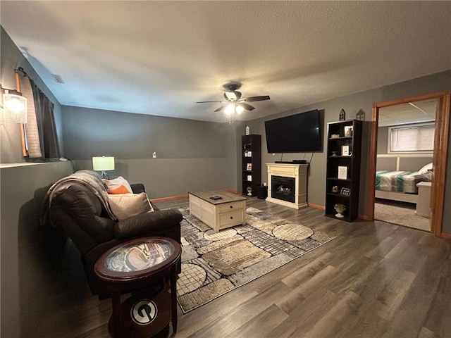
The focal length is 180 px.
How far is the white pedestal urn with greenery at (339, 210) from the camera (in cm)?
346.5
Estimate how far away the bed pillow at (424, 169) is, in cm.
473.0
